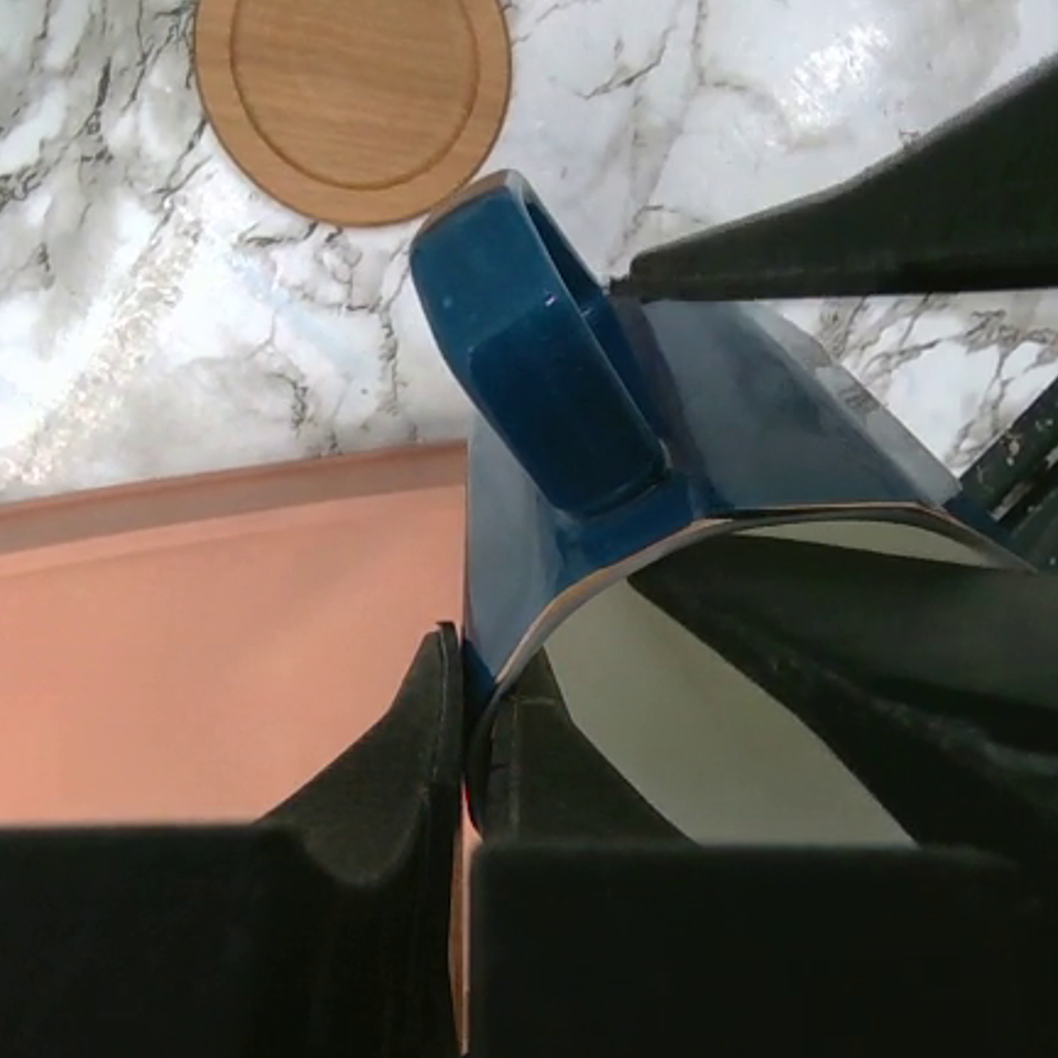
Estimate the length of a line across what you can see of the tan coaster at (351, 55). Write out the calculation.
Actual span ≈ 8.8 cm
Edges: (199, 82), (508, 82)
Span in pixels = 508 - 199 = 309 px
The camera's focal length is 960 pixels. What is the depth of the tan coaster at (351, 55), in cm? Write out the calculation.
Depth = focal length * actual span / span in pixels = 960 * 8.8 / 309 = 27.3 cm
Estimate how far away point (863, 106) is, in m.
0.310
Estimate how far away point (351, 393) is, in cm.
31.2
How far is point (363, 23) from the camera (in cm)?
27.1
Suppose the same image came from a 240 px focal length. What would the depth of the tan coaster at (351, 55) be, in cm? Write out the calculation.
Depth = focal length * actual span / span in pixels = 240 * 8.8 / 309 = 6.8 cm
